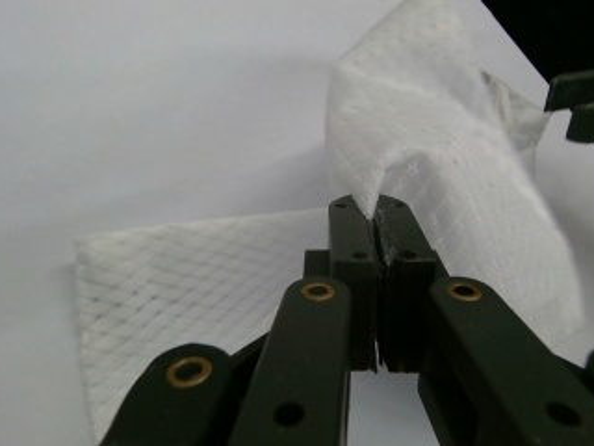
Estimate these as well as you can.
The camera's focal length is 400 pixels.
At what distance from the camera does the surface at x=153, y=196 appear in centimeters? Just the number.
18.5
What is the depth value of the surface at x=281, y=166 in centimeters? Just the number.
22.6
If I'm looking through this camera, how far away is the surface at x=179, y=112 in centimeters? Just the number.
21.3
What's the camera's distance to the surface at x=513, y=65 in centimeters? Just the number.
46.0
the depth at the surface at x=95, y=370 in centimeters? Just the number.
14.6
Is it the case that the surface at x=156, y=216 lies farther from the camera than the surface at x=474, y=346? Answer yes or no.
Yes
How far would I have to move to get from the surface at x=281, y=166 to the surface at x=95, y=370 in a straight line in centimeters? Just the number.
13.2
